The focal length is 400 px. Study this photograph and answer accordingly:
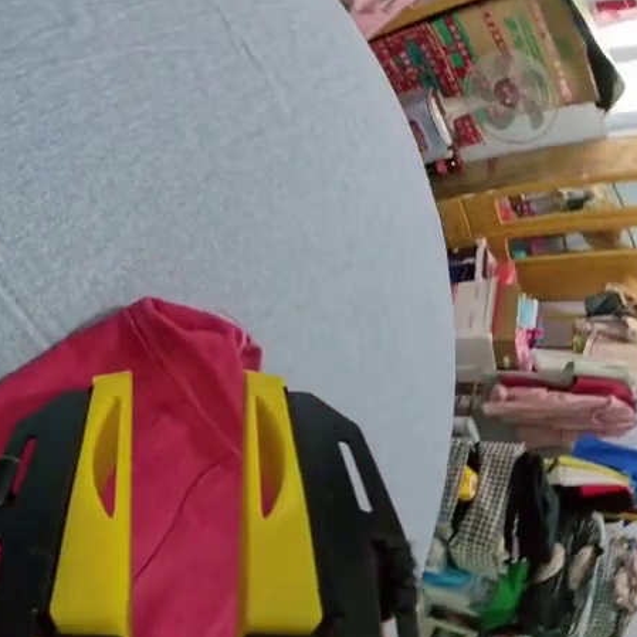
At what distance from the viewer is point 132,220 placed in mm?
210

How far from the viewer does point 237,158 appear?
29.0 centimetres

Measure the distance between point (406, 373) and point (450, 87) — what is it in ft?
8.325

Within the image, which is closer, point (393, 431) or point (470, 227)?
point (393, 431)

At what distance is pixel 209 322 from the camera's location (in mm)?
213

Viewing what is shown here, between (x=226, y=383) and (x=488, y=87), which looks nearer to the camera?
(x=226, y=383)

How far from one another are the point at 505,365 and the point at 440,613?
1388 millimetres

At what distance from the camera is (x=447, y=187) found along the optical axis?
321.4 cm

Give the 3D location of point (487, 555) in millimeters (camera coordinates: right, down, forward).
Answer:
(696, 822, 1315)

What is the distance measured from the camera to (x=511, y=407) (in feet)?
7.076

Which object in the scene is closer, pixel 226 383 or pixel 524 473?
pixel 226 383

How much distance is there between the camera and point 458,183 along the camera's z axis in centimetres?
318.8

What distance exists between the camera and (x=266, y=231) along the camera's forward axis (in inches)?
12.03

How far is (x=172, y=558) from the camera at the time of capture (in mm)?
197

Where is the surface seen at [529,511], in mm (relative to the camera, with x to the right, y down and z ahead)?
(867, 673, 1376)

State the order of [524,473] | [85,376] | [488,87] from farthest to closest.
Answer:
[488,87], [524,473], [85,376]

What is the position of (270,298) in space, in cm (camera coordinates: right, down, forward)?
(-3.5, -1.5, 30.2)

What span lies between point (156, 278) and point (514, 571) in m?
1.872

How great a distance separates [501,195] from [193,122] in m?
3.146

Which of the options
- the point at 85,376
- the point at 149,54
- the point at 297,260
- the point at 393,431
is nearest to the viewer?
the point at 85,376

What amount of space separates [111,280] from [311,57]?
0.364 m

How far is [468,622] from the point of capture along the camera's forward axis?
1.532m

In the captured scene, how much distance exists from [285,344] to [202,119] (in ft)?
0.581
